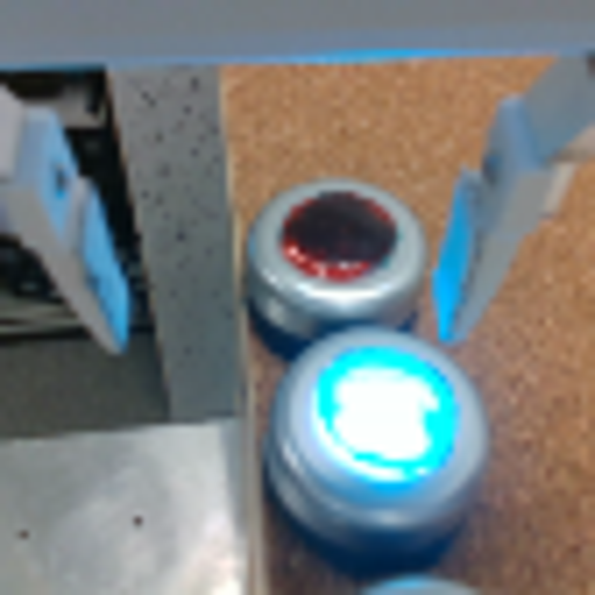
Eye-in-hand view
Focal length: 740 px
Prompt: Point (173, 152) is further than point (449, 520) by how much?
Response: 33.5 inches

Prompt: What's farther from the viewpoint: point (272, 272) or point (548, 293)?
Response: point (548, 293)

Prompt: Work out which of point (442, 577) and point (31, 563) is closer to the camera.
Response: point (442, 577)

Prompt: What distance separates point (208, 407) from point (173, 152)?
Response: 24.8 inches

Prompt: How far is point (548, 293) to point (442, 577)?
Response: 5.1 inches

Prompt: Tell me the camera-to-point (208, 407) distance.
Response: 60.0 inches

